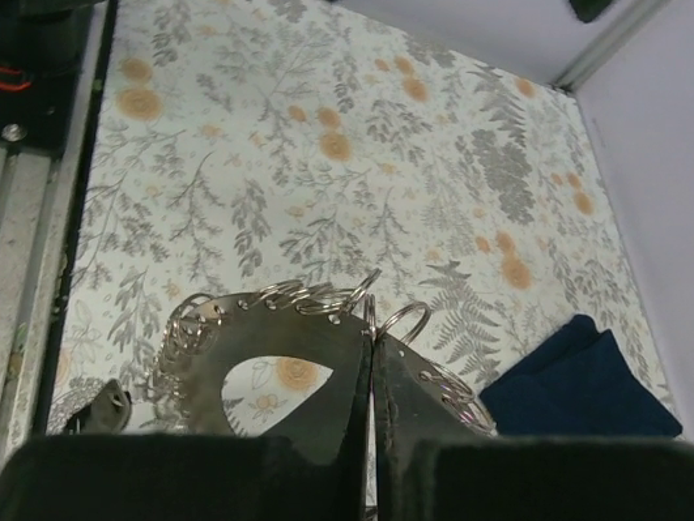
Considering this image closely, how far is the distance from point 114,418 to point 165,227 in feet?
0.540

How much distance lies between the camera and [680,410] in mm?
642

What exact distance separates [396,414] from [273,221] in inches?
16.87

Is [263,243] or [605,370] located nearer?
[263,243]

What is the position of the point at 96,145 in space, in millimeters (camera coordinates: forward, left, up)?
(461, 218, 100)

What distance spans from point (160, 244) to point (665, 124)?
2.366ft

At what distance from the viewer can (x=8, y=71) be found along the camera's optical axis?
442mm

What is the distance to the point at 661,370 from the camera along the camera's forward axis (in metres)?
0.660

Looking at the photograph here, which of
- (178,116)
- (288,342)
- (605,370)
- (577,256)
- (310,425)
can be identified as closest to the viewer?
(310,425)

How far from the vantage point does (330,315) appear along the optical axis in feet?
0.527

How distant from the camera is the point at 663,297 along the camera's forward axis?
69.9 centimetres

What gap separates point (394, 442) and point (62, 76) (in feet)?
1.641

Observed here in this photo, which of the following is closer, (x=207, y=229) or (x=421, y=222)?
(x=207, y=229)

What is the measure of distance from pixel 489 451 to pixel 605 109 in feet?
3.132

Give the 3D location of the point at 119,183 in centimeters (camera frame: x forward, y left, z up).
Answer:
(45.4, 19.5, 6.6)

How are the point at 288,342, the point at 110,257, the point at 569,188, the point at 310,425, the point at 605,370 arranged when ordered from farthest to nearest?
the point at 569,188, the point at 605,370, the point at 110,257, the point at 288,342, the point at 310,425

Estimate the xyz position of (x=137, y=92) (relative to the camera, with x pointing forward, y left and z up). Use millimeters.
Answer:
(503, 198, 160)

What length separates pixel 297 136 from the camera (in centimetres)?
56.3

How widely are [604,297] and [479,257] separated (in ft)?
0.696

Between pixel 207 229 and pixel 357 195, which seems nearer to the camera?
pixel 207 229

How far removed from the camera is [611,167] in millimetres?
811

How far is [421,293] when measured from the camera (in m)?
0.540

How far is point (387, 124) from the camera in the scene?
24.99 inches
